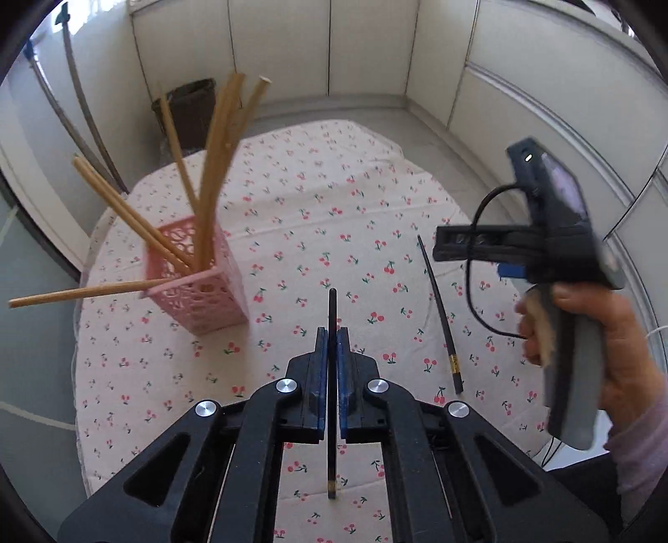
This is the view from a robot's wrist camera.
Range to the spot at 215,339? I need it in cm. about 24.2 cm
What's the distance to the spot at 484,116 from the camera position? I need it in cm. about 64.9 cm
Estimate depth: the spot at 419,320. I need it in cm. about 26.0 cm
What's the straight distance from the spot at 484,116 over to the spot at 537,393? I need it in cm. about 85.3 cm
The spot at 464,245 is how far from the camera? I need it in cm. about 17.0 cm
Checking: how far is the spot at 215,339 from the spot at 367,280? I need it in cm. about 17.7 cm
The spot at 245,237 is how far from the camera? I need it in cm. about 31.3 cm
